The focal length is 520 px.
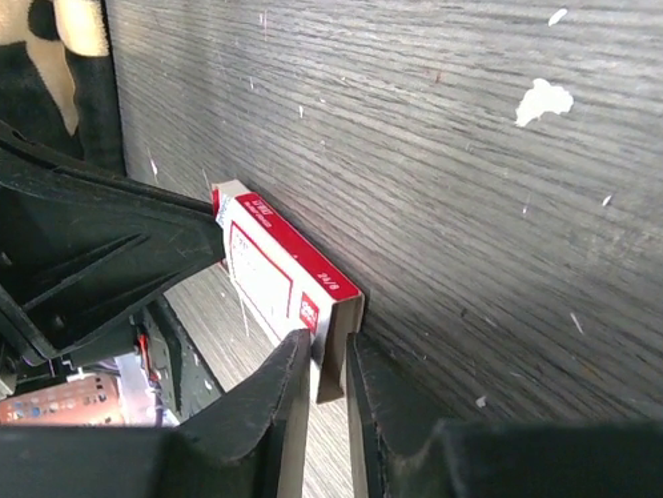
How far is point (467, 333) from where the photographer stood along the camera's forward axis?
11.3 centimetres

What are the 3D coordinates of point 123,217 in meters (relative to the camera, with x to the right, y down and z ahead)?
(-0.074, -0.011, 0.186)

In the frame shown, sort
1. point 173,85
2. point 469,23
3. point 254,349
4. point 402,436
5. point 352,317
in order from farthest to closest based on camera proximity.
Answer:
point 173,85 → point 254,349 → point 352,317 → point 469,23 → point 402,436

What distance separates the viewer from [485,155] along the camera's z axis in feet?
0.327

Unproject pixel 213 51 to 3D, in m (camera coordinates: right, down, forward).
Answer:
(-0.045, -0.076, 0.206)

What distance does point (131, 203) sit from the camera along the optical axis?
0.185 m

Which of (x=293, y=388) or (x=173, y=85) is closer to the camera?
(x=293, y=388)

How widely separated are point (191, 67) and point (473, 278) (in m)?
0.174

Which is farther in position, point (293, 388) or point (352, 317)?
point (352, 317)

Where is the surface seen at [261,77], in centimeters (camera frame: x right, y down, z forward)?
(-2.3, -5.6, 17.5)

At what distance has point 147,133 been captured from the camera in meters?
0.322

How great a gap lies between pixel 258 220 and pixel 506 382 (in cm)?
9.8

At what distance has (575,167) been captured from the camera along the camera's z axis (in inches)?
3.31

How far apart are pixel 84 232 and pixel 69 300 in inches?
1.08

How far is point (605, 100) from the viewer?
0.078 metres

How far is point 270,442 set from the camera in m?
0.072

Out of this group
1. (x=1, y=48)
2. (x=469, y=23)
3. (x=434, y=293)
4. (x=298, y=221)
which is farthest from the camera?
(x=1, y=48)

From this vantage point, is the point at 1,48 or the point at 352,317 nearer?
the point at 352,317

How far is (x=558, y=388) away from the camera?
0.310 ft

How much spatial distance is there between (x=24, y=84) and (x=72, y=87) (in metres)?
0.029

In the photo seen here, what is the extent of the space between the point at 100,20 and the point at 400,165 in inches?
12.13

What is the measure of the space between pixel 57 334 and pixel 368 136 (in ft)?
0.439

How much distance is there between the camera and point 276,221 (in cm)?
17.4
